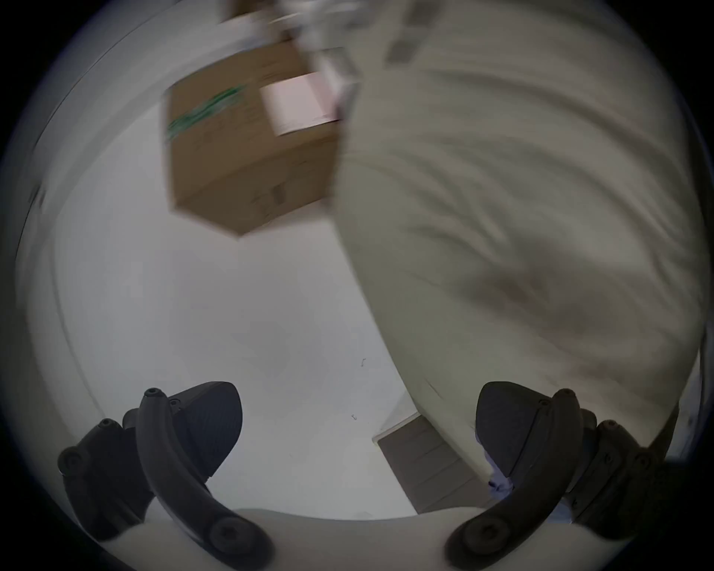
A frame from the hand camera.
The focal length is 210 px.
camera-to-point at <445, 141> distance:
17.7 centimeters
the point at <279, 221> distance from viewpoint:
100.3 centimeters
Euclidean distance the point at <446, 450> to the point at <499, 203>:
127.1 centimeters
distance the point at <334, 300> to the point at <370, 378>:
54.1 centimeters
